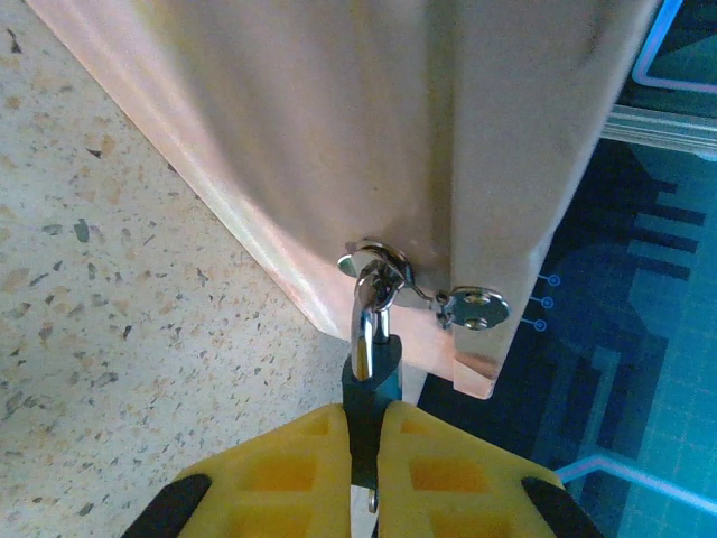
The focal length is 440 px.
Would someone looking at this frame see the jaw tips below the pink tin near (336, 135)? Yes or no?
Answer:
yes
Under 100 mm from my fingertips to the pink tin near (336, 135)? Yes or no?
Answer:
yes
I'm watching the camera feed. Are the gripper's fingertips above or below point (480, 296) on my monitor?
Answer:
below
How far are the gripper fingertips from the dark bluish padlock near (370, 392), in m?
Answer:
0.015
